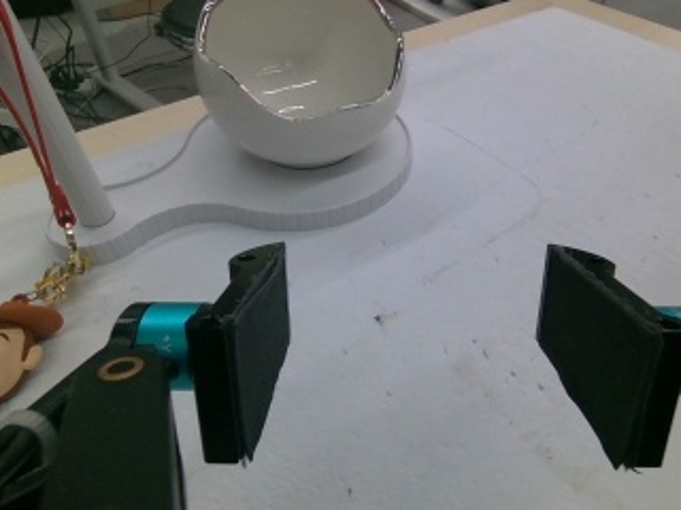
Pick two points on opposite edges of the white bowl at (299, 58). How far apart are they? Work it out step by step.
Real span ≈ 12.3 cm
Edge pixels: (198, 83), (403, 83)
Apparent span = 403 − 198 = 205 px
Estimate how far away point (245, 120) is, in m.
0.270
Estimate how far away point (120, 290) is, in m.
0.261
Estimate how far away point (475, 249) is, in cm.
29.0
